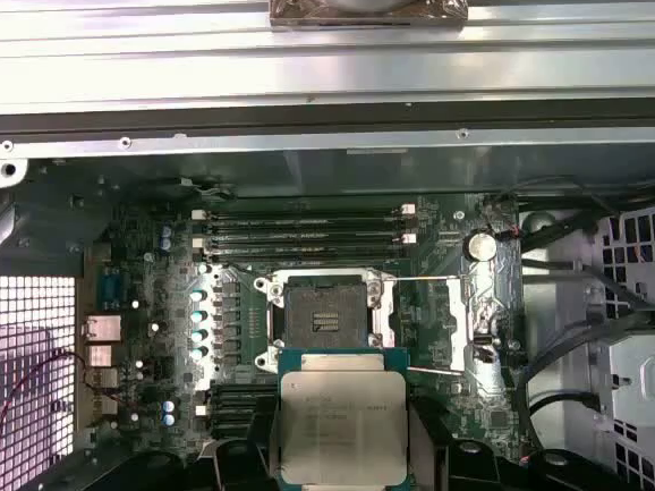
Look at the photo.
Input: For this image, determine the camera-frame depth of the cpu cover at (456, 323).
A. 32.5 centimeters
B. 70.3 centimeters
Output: A.
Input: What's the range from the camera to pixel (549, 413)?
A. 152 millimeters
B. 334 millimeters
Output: B.
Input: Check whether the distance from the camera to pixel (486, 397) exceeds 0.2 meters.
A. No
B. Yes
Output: B.
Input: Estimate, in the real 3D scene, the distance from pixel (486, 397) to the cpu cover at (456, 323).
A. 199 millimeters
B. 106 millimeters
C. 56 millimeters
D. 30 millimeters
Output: C.
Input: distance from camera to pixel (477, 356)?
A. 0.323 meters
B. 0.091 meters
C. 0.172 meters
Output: A.
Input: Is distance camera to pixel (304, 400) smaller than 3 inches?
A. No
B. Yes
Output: A.
